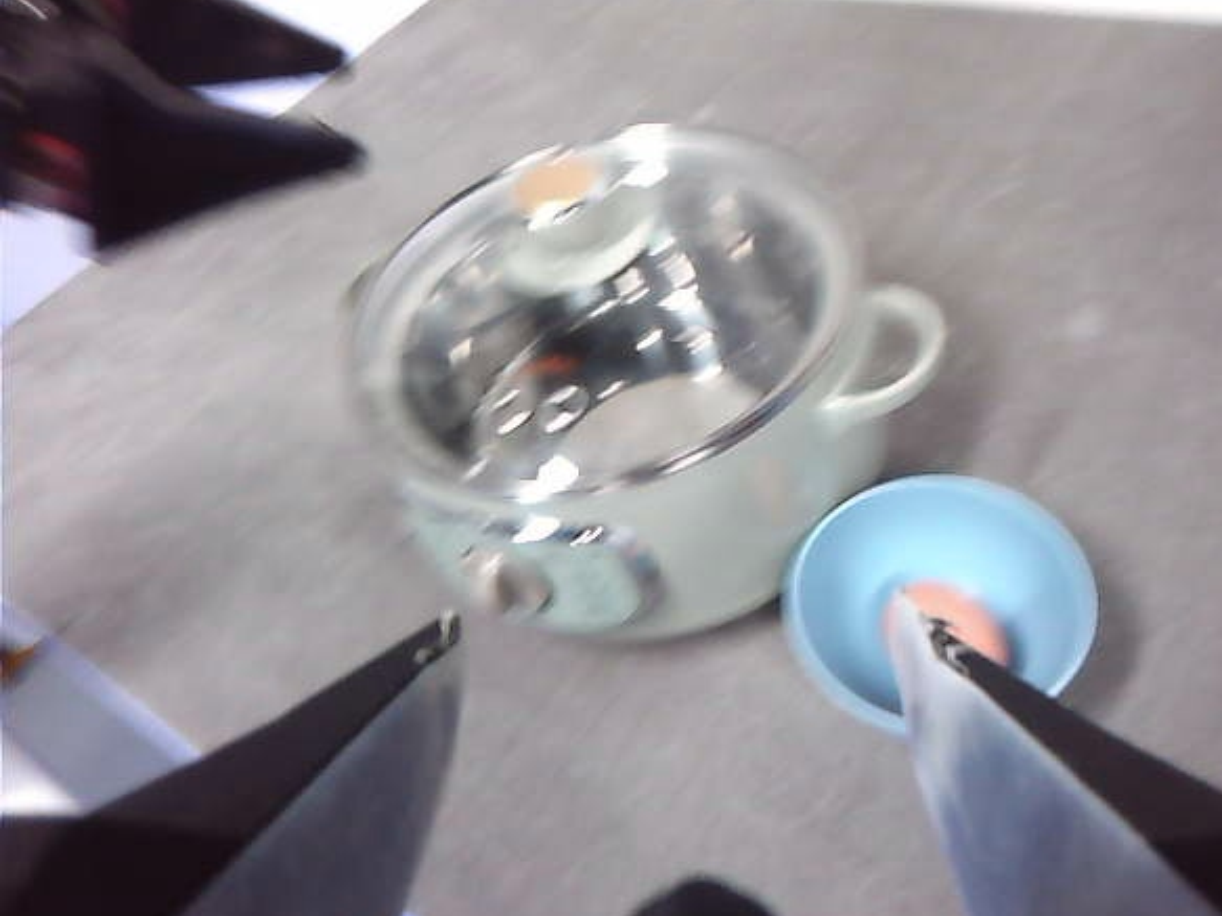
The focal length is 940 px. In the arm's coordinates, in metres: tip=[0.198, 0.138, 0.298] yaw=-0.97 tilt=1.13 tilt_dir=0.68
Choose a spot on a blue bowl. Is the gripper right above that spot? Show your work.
Blue bowl: at (1038, 533)
Spot straight below the gripper: below the picture
Error right in the picture ≈ 0.115 m
Error up in the picture ≈ 0.176 m
Picture right, in the arm's axes = (cos(yaw), sin(yaw)) = (cos(-0.97), sin(-0.97)) = (0.565, -0.825)
Picture up, in the arm's axes = (-sin(yaw), cos(yaw)) = (0.825, 0.565)
Move = error right × picture right + error up × picture up = 0.115 × (0.565, -0.825) + 0.176 × (0.825, 0.565) = (0.210, 0.005) m
Goal = tip + move = (0.198, 0.138) + (0.210, 0.005) = (0.408, 0.143) m
Distance to move = √(0.210² + 0.005²) = 0.210 m
Lined up (within 0.02 m)? 0.210 ≥ 0.02, so no
